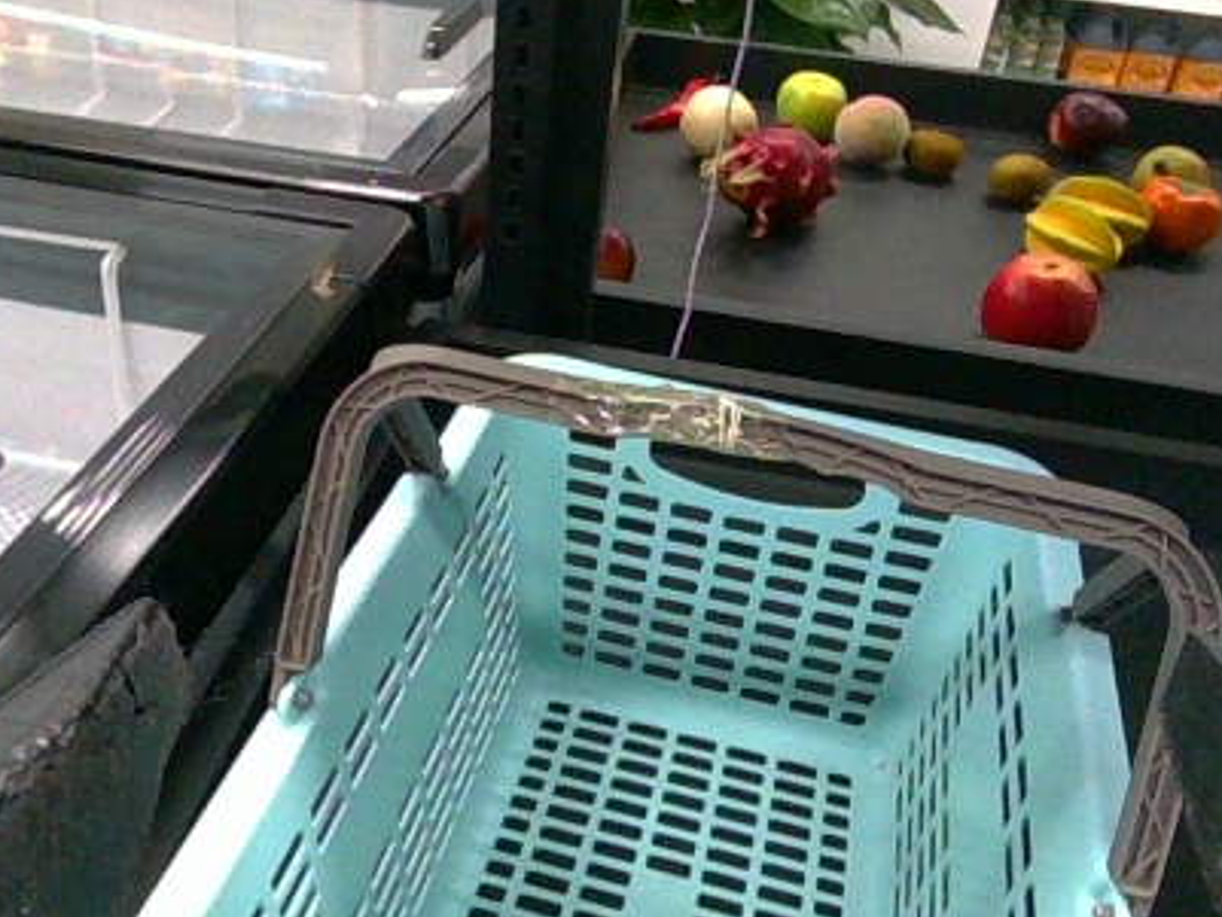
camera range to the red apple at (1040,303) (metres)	1.055
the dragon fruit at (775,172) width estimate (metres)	0.105
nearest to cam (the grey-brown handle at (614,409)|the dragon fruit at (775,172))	grey-brown handle
